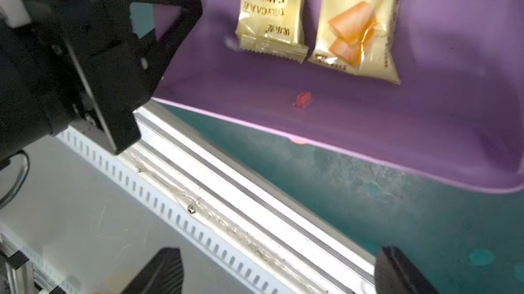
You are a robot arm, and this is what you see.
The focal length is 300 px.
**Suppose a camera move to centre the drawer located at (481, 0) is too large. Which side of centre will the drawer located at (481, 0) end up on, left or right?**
Left

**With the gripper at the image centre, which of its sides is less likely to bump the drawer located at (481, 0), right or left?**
Left

